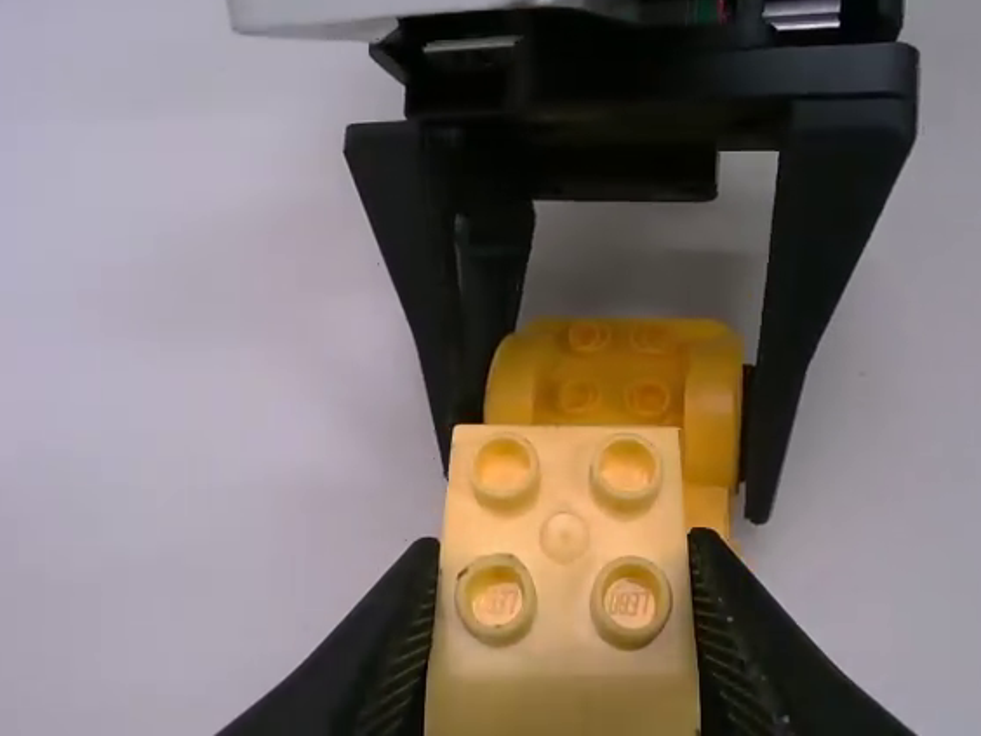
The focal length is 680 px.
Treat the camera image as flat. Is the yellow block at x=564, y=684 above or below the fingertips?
Below.
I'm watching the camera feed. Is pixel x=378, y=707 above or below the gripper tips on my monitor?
Below.
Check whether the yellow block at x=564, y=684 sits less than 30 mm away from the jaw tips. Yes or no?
Yes.
